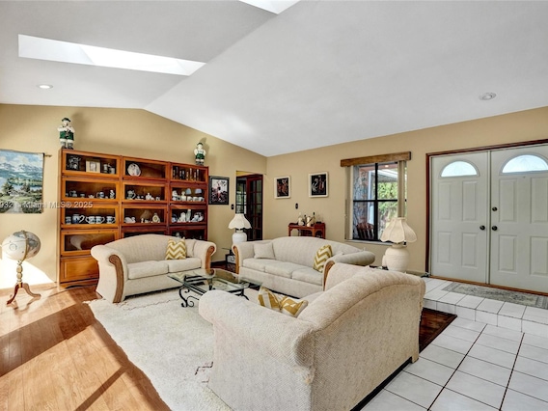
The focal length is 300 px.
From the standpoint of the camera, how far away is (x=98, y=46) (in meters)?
3.03

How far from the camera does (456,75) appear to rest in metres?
3.35

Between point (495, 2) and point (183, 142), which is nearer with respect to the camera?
point (495, 2)

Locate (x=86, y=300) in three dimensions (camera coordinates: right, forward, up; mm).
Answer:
(-2486, 3947, -1258)

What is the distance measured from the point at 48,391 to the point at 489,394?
300 centimetres

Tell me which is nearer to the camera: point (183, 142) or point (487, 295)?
point (487, 295)

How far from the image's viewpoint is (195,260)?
4.60m

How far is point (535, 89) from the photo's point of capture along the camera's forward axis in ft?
11.2

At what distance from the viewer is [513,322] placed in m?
3.02

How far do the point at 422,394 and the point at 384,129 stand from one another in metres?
4.08

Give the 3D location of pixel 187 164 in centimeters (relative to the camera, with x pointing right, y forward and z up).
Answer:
(-171, 589, 82)

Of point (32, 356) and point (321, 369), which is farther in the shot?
point (32, 356)

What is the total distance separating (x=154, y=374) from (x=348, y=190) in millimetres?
4619

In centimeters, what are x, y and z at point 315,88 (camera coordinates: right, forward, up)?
(58, 405, 162)

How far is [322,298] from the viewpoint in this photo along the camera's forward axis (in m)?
1.62

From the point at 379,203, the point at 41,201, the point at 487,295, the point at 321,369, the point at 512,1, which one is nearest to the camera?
the point at 321,369

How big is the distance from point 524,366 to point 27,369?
392 cm

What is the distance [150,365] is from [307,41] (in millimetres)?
3327

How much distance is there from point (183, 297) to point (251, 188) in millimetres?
4359

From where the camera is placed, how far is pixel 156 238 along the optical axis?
16.0 feet

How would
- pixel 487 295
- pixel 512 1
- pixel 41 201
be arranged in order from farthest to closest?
pixel 41 201 > pixel 487 295 > pixel 512 1

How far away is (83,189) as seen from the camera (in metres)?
4.81

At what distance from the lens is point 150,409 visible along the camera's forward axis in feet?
6.05
